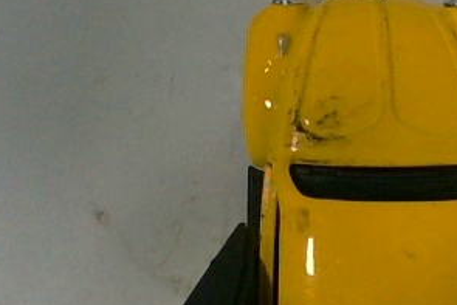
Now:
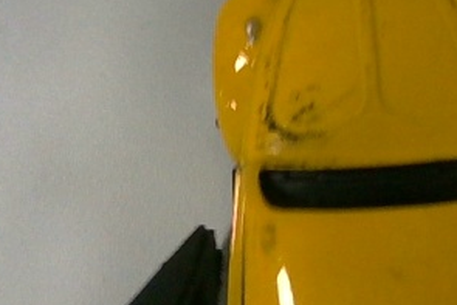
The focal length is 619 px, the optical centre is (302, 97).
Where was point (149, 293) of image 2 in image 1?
on the gripper
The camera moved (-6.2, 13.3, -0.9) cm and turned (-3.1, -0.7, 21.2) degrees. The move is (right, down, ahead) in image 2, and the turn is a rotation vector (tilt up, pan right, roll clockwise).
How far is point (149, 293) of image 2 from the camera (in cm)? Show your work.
Match in image 1: it moves with the camera, so can't triangulate
Depth ≈ 7.7 cm
